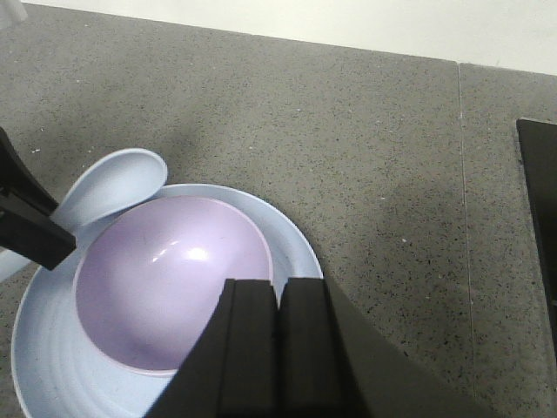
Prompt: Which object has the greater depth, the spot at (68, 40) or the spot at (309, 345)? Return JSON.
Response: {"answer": "spot at (68, 40)"}

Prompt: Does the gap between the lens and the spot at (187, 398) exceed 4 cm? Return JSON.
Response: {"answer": true}

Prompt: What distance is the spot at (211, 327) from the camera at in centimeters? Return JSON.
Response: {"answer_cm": 9.0}

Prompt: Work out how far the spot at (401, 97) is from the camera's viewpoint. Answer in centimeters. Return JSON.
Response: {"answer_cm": 51.9}

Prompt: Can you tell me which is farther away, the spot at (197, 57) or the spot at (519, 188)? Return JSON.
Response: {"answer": "spot at (197, 57)"}

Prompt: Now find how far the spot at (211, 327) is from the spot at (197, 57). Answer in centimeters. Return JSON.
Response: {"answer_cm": 52.9}

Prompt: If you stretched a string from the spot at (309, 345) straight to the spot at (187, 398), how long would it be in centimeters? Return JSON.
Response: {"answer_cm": 2.8}

